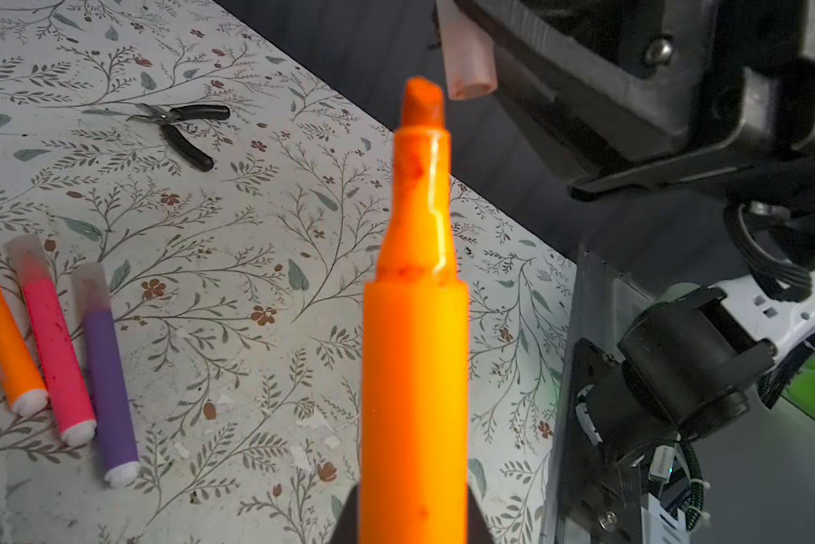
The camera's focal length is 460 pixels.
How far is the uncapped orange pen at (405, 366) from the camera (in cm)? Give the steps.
Actual span ≈ 1.4 cm
Edges: (362, 366), (468, 367)
Span in the image = √((468 - 362)² + (367 - 366)²) = 106 px
Depth = focal length × actual span / span in the image = 460 × 1.4 / 106 = 6.1 cm
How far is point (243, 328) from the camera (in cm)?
33.0
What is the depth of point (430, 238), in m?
0.060
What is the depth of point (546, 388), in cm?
43.6
